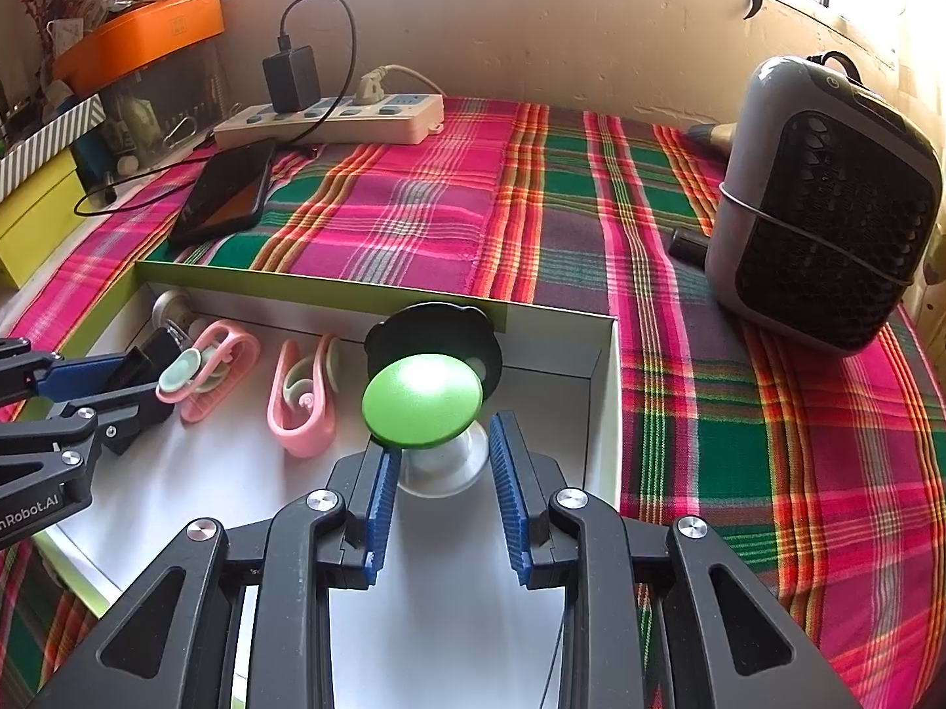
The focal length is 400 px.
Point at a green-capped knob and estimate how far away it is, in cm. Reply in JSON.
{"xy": [420, 401], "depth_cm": 10.2}
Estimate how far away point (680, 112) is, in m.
0.358
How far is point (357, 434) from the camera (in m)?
0.142
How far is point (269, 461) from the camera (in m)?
0.135
